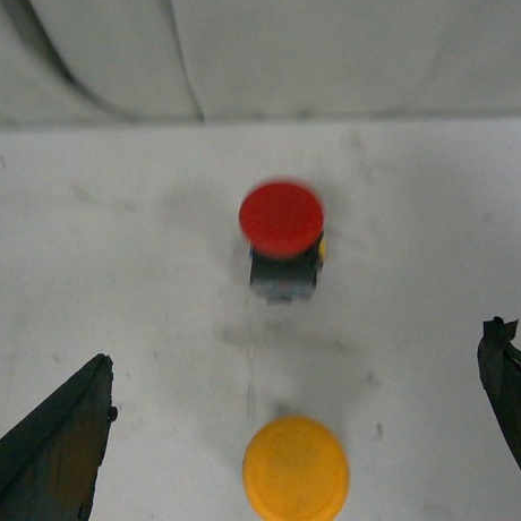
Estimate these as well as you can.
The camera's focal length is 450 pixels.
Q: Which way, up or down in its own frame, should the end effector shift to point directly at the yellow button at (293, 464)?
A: Down.
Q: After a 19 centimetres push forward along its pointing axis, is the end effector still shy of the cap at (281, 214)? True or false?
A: False.
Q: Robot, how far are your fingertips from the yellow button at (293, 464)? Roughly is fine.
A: 8 centimetres.
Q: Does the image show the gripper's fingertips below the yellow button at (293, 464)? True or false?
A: False.
